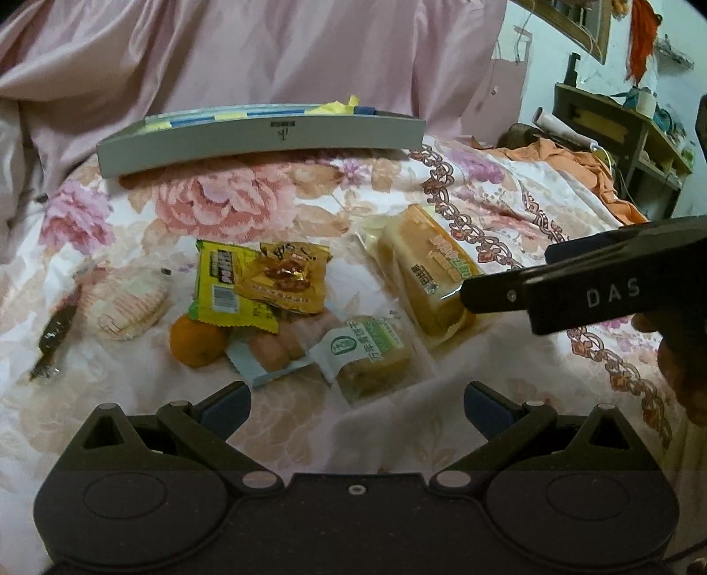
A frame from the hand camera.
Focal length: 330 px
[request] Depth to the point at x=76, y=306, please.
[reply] about 17.5 cm
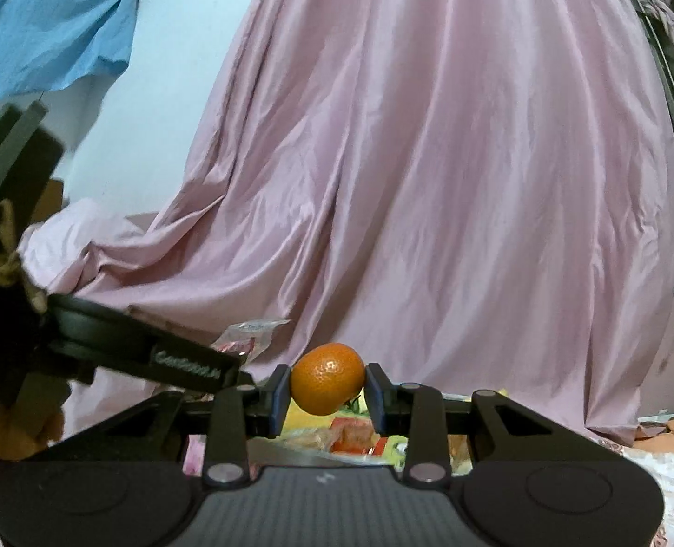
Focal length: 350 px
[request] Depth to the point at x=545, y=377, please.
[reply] about 56.6 cm
